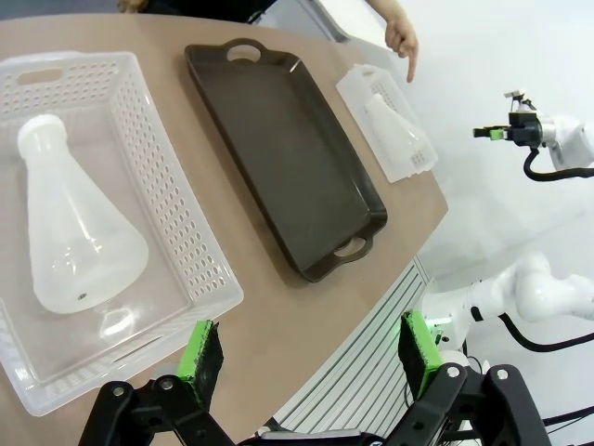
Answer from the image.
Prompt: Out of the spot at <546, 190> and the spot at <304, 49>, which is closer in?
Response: the spot at <304, 49>

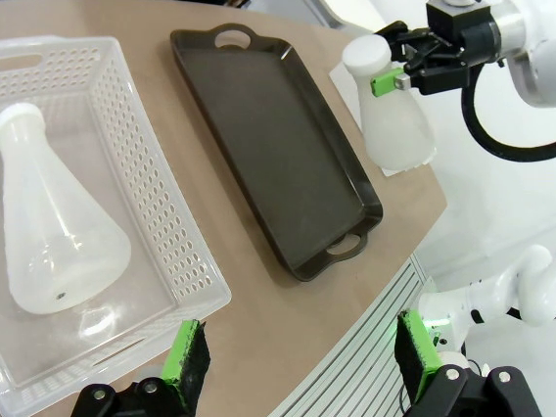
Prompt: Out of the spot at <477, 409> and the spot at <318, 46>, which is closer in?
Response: the spot at <477, 409>

